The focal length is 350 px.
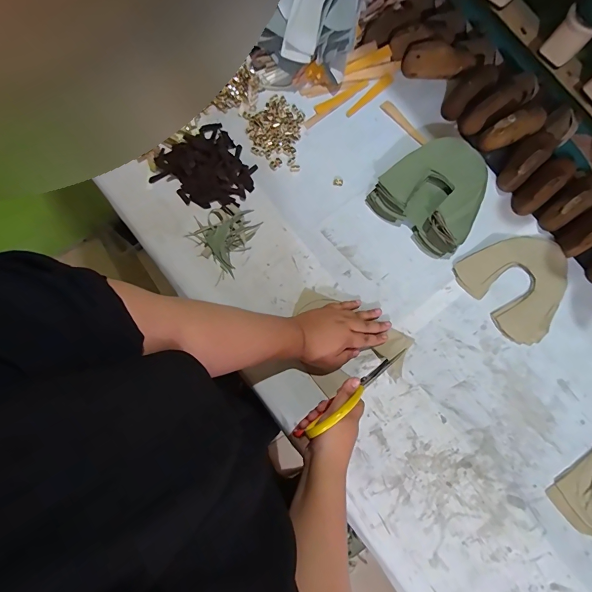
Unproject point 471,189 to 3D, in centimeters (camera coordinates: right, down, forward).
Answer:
(29.5, -18.0, 59.2)

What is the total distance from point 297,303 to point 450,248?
276mm

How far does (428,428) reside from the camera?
557 mm

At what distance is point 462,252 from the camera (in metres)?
0.61

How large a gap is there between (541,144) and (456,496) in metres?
0.60

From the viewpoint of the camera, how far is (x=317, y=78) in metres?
0.67

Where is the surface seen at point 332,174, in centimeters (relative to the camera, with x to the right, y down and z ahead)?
(6.6, -22.2, 63.9)

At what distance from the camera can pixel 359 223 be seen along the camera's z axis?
2.035 ft

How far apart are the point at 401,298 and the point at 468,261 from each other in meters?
0.13

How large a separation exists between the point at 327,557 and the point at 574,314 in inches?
21.23

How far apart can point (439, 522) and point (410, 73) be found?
777 mm

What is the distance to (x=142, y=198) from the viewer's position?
0.62m

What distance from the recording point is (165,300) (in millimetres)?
353

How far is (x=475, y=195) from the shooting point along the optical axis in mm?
584

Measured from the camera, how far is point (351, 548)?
1.21 meters

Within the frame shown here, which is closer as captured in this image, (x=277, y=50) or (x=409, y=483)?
(x=409, y=483)

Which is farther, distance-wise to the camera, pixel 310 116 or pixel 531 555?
pixel 310 116

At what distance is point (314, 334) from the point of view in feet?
1.72

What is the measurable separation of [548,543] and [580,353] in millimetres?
295

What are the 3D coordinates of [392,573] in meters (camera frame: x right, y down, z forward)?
(0.140, 0.405, 0.512)
